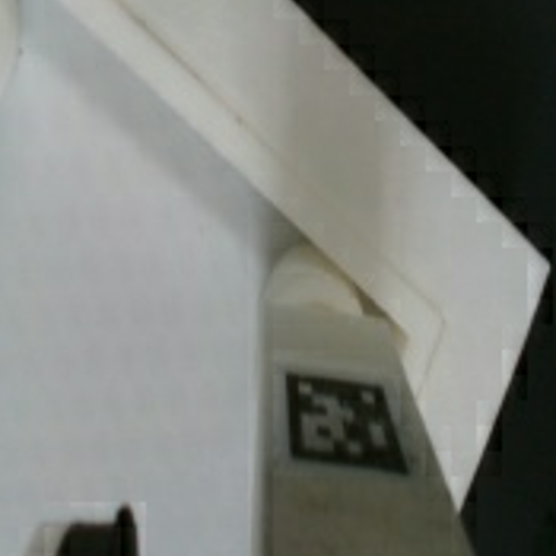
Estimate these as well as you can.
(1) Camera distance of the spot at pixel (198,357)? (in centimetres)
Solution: 16.0 cm.
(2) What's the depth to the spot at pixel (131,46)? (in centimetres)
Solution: 12.2 cm.
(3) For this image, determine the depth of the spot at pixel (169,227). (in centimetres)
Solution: 15.4 cm.
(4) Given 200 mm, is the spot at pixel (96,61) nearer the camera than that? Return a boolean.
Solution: True
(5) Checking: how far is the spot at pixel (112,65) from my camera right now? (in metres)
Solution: 0.148 m.
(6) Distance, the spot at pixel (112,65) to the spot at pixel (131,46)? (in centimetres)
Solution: 3.0 cm.
